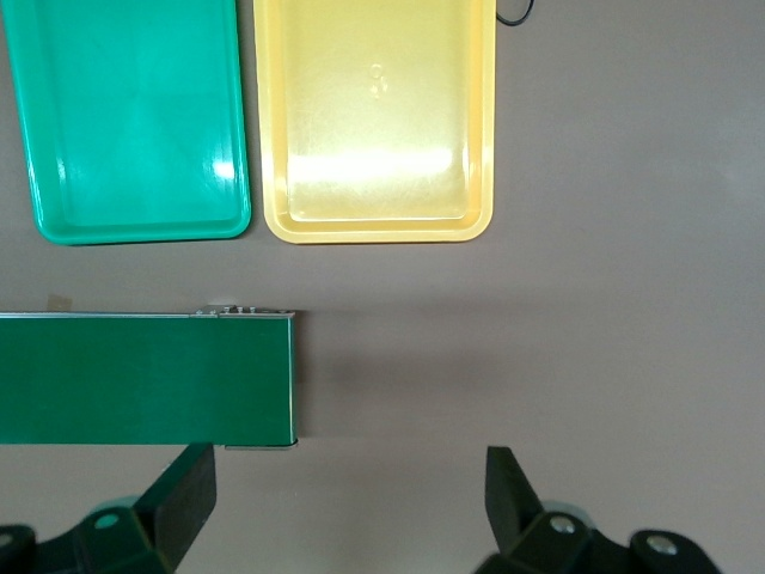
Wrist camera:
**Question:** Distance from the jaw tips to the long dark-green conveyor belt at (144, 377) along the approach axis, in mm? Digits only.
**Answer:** 347

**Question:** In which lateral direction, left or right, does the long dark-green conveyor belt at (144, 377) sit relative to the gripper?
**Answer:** left

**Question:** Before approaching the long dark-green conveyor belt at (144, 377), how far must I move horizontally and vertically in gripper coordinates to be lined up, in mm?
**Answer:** 257 left, 80 down

